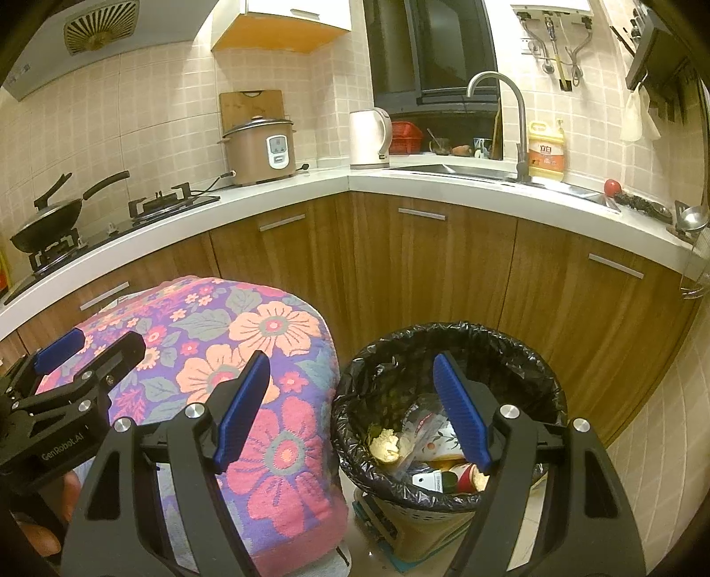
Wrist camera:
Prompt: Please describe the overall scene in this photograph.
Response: The photograph shows a domestic kitchen with wooden cabinets beneath a pale countertop that holds a gas stove, a cooker, a kettle and a sink. In the foreground, a surface covered with a floral cloth stands beside a rubbish bin lined with a black bag. Black gripper jaws with blue pads are visible at the lower edge of the view.

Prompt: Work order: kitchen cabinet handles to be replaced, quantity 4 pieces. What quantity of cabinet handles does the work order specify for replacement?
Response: 4 pieces

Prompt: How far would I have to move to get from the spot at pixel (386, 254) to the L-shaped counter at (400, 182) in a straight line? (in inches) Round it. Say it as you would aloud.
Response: Nine inches.

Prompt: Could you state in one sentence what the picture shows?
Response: The picture shows a kitchen seen from behind black and blue grippers, with a lined rubbish bin and a flower-patterned cloth in front of the cabinets.

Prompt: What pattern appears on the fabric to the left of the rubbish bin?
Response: The fabric has a pattern of large flowers and leaves on a purple background.

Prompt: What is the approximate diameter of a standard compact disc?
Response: About 12 centimetres

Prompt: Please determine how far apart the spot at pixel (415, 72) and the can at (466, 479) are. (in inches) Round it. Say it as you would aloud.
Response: Sixty inches.

